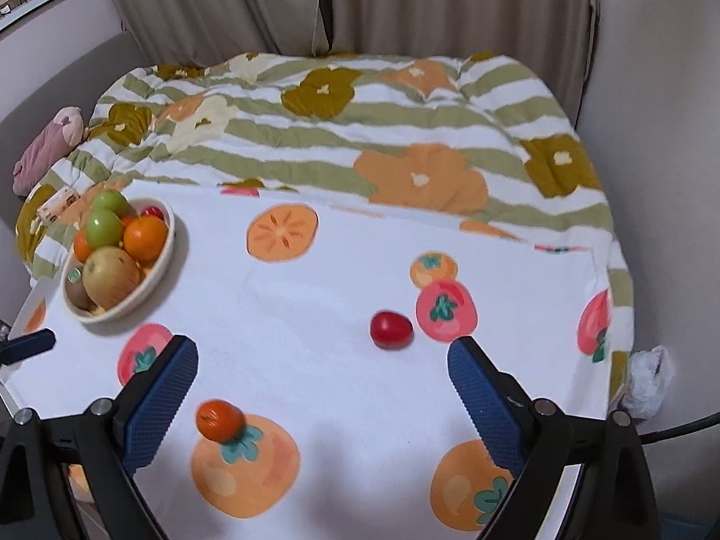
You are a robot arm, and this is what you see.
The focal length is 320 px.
Which is nearer the right edge of the frame, the pink soft toy or the small glossy red round fruit at [391, 331]? Answer: the small glossy red round fruit
Turned upside down by a half turn, would the image show the bowl at [142, 291] in its left half? Answer: no
If a horizontal line sweeps down the photo from its top edge, which would it touch first, the pink soft toy or the small glossy red round fruit at [391, 331]? Answer: the pink soft toy
Which of the small glossy red round fruit at [391, 331] or the pink soft toy leaves more empty space between itself and the top of the image? Answer: the small glossy red round fruit
Say someone nudges the pink soft toy straight away from the middle of the picture. Would it slide left or right? Answer: left
If the pink soft toy were moved to exactly where the small glossy red round fruit at [391, 331] is, would it look smaller in the photo? Answer: no
